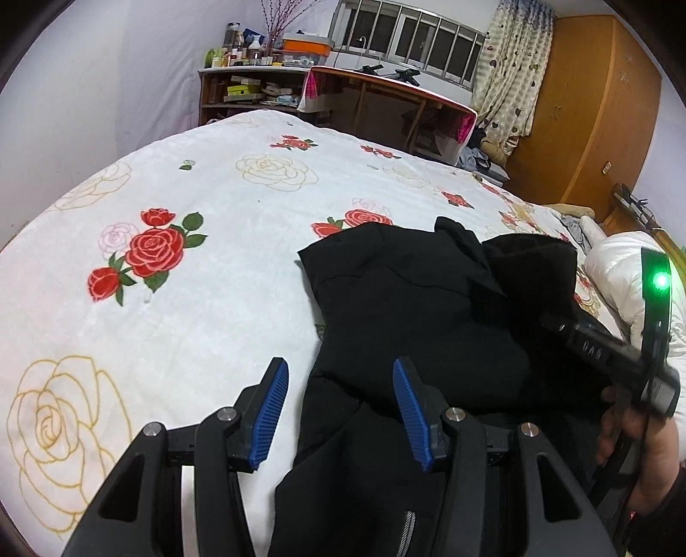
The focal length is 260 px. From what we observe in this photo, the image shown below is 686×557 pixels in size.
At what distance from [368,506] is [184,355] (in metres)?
0.190

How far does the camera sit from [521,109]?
3.736 feet

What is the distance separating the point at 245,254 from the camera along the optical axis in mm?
311

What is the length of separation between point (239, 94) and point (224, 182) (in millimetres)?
1337

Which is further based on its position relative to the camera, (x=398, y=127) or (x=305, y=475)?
(x=398, y=127)

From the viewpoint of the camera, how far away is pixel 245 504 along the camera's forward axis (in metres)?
0.136

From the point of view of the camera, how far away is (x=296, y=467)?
0.140 metres

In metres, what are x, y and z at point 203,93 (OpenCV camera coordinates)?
(-0.853, -1.267, 1.128)

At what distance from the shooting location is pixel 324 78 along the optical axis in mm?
1023

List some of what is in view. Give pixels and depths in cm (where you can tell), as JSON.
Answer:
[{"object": "rose-printed bedspread", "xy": [180, 274], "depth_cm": 25.9}, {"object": "cluttered shelf", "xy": [244, 82], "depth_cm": 113.8}, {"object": "wooden wardrobe", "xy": [591, 112]}, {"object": "desk", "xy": [386, 107], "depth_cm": 143.0}, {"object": "large black garment", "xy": [411, 308], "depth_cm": 24.6}]

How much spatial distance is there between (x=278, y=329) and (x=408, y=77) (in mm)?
1498

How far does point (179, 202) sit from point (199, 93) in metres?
1.496

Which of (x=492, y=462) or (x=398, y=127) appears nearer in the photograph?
(x=492, y=462)

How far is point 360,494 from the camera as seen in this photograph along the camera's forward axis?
0.132 metres

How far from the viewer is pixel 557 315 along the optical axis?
0.195 m

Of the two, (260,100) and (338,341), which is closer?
(338,341)

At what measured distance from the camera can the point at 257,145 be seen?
604mm

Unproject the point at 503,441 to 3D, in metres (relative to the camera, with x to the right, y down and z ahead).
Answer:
(0.053, 0.047, 0.063)
